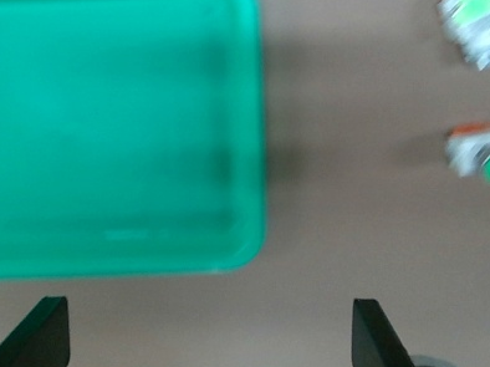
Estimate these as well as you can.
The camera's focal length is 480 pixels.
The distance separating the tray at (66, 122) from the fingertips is 30.3 cm.
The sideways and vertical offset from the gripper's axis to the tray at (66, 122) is 14.5 cm left and 4.4 cm up.
